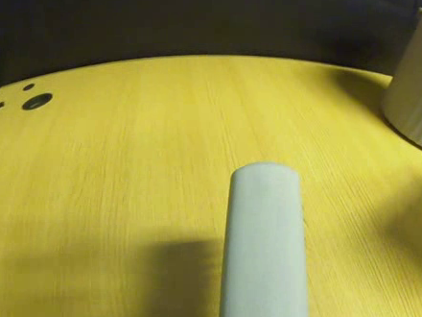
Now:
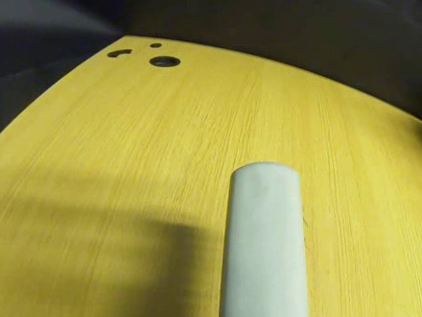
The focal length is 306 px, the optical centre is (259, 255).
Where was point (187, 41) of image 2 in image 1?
[57, 71]
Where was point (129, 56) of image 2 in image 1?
[4, 108]
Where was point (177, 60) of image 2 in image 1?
[50, 95]
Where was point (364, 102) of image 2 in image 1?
[259, 65]
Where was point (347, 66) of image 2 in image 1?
[225, 36]
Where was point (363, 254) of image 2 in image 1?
hidden
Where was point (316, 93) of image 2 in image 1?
[200, 74]
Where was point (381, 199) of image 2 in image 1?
[297, 164]
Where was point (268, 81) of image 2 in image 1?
[144, 80]
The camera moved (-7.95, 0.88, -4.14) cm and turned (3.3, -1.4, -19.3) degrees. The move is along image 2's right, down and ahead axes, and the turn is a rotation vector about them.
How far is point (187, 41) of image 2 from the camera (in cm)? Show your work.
Match in image 1: (57, 71)
Lens distortion: too large to triangulate
Depth by eye ≈ 46.5 cm
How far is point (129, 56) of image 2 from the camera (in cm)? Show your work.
Match in image 1: (4, 108)
Lens distortion: too large to triangulate
Depth by eye ≈ 40.1 cm
